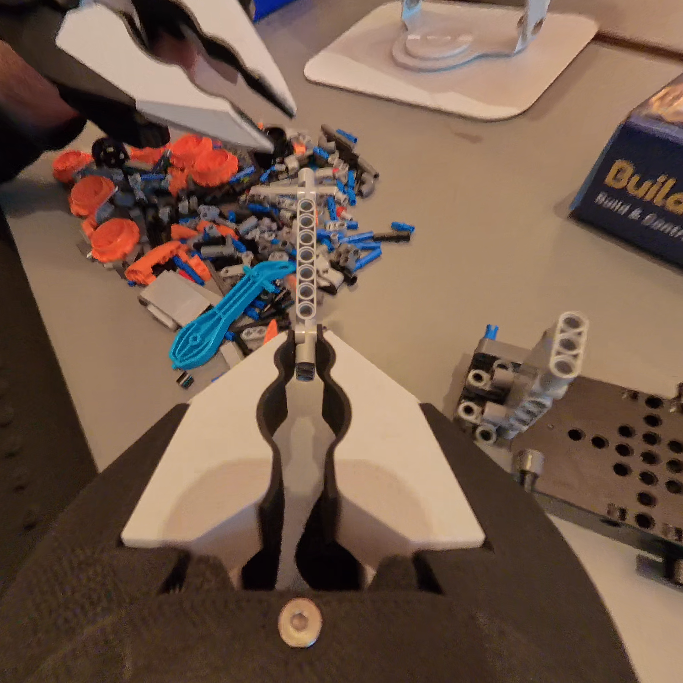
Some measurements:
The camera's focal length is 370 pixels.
From the grey perforated beam at (306, 257) to the spot at pixel (390, 510) it is 105 mm.
The estimated depth of the grey perforated beam at (306, 257) from the camera is 147 mm.
Looking at the spot at pixel (277, 354) and the spot at pixel (30, 527), the one further back is the spot at pixel (30, 527).
